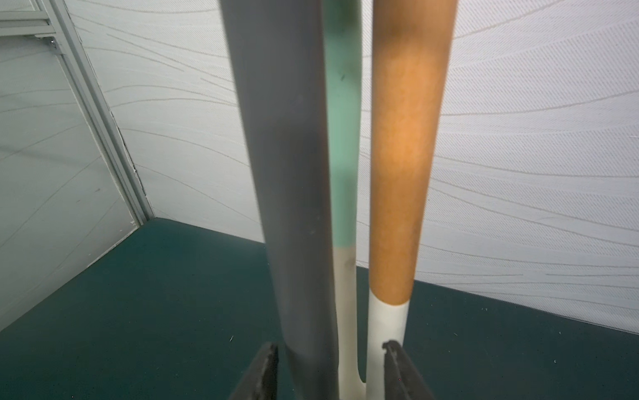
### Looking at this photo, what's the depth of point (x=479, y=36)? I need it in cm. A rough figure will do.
32 cm

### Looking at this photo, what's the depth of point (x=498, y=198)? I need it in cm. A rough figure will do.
40 cm

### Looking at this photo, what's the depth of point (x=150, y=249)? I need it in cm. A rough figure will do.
61 cm

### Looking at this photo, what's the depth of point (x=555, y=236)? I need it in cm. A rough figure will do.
39 cm

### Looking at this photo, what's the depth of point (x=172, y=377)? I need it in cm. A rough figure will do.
39 cm

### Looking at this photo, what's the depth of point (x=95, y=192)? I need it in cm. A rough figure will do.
59 cm

